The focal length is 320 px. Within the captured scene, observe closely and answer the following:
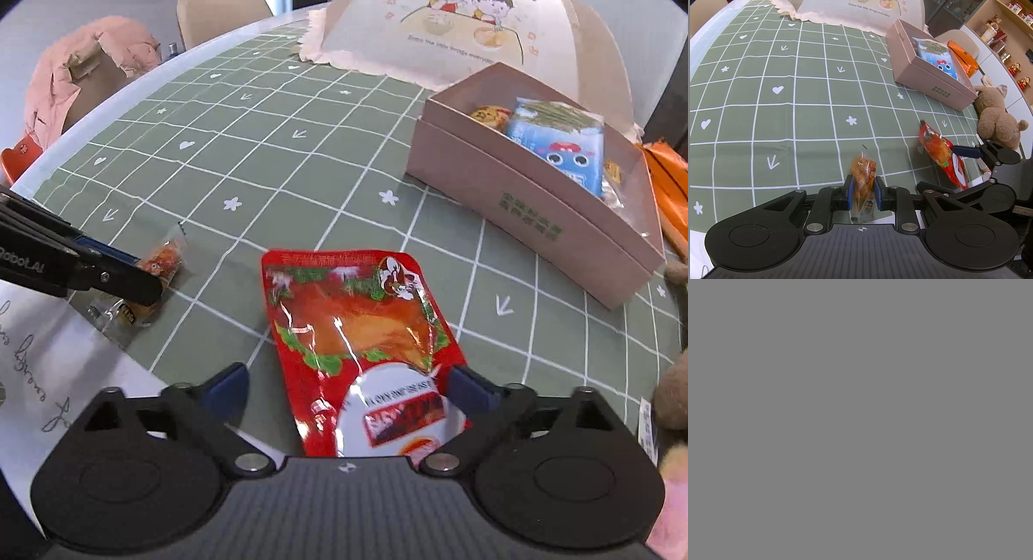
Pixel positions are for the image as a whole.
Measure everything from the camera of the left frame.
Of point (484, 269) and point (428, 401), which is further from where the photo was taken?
point (484, 269)

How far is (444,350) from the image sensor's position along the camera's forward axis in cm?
13.6

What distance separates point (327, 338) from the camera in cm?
12.2

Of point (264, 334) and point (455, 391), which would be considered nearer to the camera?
point (455, 391)

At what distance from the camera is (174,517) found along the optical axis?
0.037 metres

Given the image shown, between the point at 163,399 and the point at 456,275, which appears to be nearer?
the point at 163,399

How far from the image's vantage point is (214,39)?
0.475 meters

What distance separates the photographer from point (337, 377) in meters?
0.115

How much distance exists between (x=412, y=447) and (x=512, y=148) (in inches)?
6.96

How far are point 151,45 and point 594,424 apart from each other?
1.326 metres

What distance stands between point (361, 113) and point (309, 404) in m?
0.279

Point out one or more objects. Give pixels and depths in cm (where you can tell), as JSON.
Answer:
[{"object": "blue packet", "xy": [561, 144], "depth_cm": 19.8}, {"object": "red foil pouch", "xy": [353, 318], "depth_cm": 12.9}, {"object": "pale dome food cover", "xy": [453, 36], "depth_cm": 31.3}, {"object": "handwritten paper sheet", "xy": [41, 366]}, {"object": "pink open box", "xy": [530, 214], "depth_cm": 19.1}]

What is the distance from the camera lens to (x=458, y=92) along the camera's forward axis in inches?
8.78

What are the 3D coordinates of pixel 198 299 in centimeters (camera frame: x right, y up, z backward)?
(-8.5, -1.1, -17.6)

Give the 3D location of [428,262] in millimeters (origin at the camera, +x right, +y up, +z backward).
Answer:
(53, 11, -197)

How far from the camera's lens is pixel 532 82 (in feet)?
0.856

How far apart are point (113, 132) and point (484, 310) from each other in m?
0.425

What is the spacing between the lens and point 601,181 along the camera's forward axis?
17.4cm
